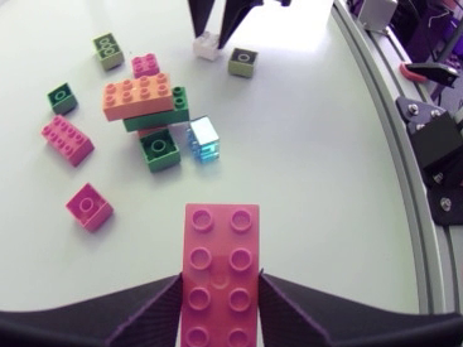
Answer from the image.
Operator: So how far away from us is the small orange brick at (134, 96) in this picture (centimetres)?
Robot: About 23.3 cm.
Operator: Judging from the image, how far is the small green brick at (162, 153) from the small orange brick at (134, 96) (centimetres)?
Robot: About 5.9 cm.
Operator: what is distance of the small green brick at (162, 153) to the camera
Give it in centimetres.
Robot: About 26.1 cm.
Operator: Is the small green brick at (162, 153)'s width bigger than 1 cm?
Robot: Yes.
